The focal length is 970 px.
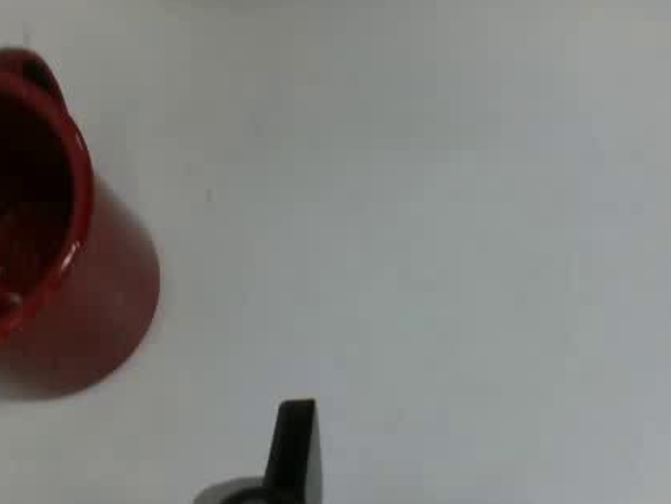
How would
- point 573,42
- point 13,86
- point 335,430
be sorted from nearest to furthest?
point 13,86, point 335,430, point 573,42

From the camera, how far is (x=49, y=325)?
0.989 feet

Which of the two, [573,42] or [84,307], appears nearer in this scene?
[84,307]

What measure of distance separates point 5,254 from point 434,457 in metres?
0.182

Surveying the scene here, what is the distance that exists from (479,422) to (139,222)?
0.152m

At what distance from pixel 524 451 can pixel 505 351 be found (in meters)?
0.038

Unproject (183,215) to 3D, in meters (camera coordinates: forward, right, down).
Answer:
(0.397, -0.061, -0.014)

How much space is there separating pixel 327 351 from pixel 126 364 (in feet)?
0.254

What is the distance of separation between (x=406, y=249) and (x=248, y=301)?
0.065m

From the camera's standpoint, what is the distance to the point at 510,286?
369 millimetres

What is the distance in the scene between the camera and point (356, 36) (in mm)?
416

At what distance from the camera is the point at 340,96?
1.335 ft

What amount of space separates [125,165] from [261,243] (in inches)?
2.67

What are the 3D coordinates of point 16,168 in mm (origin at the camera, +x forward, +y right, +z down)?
(363, -115, -30)

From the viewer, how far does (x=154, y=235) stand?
0.395 meters

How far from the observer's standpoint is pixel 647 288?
14.25 inches

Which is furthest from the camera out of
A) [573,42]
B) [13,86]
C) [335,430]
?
[573,42]

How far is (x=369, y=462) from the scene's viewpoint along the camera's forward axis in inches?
13.86

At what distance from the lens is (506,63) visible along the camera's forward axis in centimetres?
40.3

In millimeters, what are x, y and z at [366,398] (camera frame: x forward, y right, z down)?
(361, 11, 55)

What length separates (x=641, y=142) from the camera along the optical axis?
0.383 metres

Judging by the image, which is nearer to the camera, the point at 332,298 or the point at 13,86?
the point at 13,86

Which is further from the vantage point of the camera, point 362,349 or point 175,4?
point 175,4
